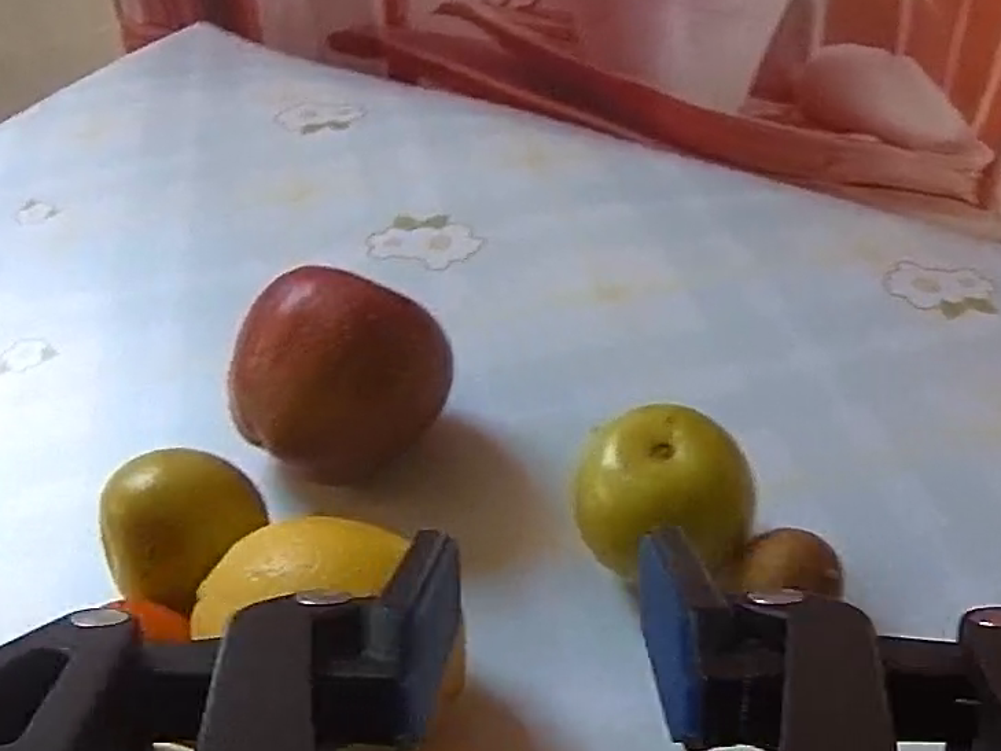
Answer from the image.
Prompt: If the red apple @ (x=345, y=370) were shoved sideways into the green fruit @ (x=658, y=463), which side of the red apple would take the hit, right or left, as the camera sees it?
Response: Right

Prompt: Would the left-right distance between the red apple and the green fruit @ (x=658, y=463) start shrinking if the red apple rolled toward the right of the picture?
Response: Yes

